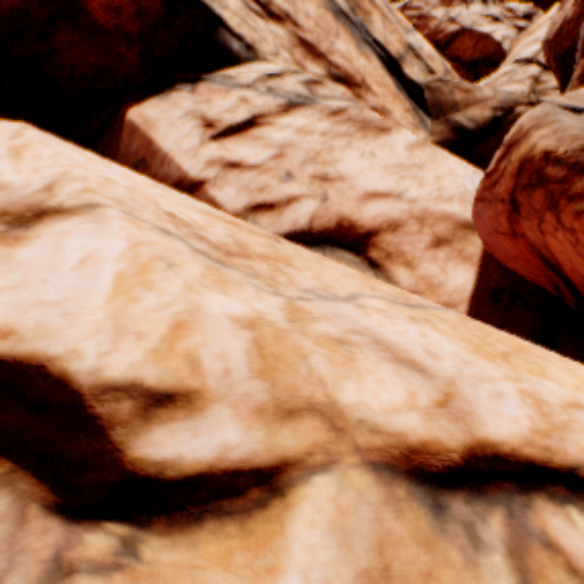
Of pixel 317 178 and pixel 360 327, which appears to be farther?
pixel 317 178

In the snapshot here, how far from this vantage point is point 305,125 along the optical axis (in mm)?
12602

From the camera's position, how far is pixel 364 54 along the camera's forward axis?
19783 mm

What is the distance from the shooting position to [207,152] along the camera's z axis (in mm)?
12044

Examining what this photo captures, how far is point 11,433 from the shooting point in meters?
4.07

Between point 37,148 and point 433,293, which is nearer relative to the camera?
point 37,148

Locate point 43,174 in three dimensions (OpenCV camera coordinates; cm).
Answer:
(-225, -106, 667)

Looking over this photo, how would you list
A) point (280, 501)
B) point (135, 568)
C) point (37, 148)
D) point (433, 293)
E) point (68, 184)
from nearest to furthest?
point (135, 568) < point (280, 501) < point (68, 184) < point (37, 148) < point (433, 293)

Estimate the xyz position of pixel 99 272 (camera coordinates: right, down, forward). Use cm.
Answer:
(-142, -12, 529)

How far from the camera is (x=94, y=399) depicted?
4211 millimetres

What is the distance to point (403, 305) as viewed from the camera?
6439 millimetres

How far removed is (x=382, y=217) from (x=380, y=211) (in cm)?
16

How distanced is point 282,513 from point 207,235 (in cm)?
361

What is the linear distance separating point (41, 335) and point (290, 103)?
31.2 ft

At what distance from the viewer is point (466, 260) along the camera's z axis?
9377mm

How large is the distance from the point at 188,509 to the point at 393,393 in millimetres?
1525

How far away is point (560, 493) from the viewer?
3.83m

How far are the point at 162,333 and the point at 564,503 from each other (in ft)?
9.43

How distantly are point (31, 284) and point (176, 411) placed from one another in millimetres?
1834

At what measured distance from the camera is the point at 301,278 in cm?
655

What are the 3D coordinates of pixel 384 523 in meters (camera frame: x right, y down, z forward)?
(0.53, 1.29, 3.50)

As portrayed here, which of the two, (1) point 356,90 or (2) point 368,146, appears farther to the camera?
(1) point 356,90

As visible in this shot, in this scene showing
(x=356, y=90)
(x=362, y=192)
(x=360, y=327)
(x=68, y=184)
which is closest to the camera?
(x=360, y=327)
